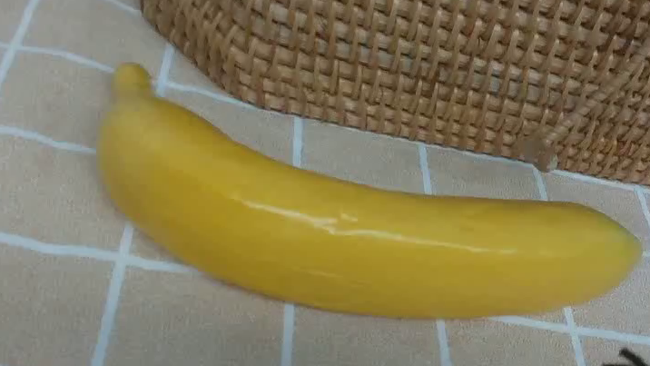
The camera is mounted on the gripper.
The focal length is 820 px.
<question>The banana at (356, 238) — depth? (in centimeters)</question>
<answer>19.1 cm.</answer>
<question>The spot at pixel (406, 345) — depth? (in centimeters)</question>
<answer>21.1 cm.</answer>
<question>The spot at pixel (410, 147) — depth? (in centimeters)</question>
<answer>27.6 cm.</answer>
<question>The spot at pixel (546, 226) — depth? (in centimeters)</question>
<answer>20.8 cm.</answer>
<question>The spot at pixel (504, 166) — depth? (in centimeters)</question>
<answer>28.2 cm.</answer>
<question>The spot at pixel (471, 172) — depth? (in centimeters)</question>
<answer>27.6 cm.</answer>
